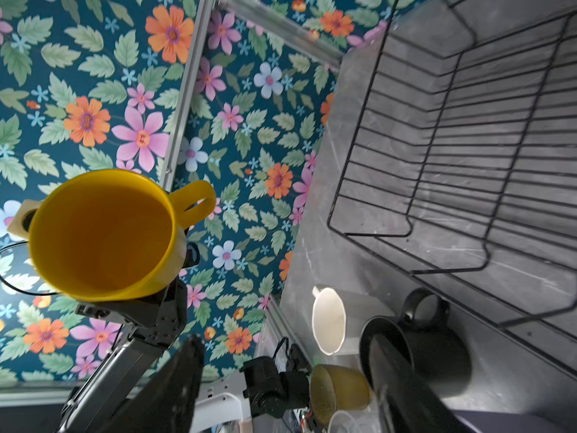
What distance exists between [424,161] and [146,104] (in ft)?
2.098

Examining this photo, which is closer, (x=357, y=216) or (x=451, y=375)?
(x=451, y=375)

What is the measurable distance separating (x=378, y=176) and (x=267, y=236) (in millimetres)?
420

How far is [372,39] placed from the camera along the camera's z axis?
1.951 ft

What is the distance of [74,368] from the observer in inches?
25.61

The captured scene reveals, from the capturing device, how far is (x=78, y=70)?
0.537 meters

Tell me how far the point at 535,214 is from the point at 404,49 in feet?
1.239

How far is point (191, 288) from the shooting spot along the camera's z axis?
0.735 meters

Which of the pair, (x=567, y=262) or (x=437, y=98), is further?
(x=437, y=98)

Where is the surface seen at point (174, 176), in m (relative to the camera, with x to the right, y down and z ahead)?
(-0.303, -0.100, 0.635)

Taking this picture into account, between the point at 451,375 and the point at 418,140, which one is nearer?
the point at 451,375

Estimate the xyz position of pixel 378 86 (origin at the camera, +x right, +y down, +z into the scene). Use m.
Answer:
(0.195, -0.266, 0.526)

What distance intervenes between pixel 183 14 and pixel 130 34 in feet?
0.450

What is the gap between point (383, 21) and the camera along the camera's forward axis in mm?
553

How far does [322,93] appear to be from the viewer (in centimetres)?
76.7

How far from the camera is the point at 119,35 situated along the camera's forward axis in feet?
1.810

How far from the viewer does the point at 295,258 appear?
0.710m

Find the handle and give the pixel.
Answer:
(195, 200)
